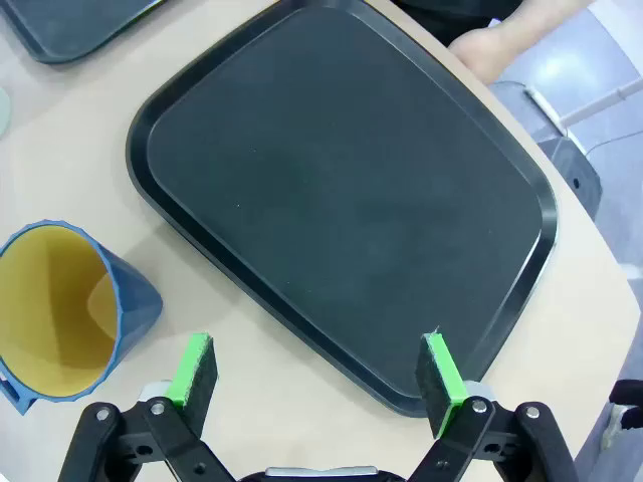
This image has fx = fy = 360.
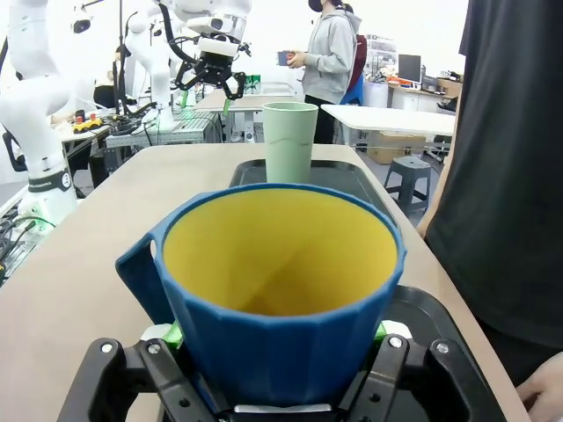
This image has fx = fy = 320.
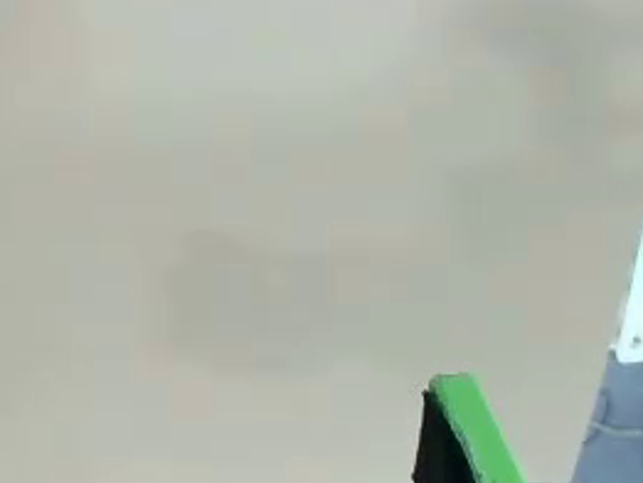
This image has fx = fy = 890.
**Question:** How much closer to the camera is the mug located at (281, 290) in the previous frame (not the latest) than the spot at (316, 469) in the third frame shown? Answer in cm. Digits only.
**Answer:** 16.9

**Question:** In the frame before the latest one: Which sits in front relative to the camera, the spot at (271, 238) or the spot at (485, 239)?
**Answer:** spot at (271, 238)

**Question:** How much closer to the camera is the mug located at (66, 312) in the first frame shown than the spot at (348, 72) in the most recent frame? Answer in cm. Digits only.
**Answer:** 8.5

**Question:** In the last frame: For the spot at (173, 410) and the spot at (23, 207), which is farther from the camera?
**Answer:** spot at (173, 410)

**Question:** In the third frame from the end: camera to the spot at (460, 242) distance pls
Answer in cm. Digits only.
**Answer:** 29.3

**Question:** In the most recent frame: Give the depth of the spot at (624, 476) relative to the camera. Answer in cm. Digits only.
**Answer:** 149.9

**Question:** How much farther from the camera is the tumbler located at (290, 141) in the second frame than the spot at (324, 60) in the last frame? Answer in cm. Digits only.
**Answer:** 19.4

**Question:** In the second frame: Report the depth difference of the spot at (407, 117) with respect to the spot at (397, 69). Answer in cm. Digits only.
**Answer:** -251.2

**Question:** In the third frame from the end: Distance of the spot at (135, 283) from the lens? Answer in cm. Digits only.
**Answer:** 17.0

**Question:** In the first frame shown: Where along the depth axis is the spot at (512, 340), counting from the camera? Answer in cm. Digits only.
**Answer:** 30.1

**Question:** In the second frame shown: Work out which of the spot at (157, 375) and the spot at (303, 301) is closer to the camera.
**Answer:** spot at (157, 375)

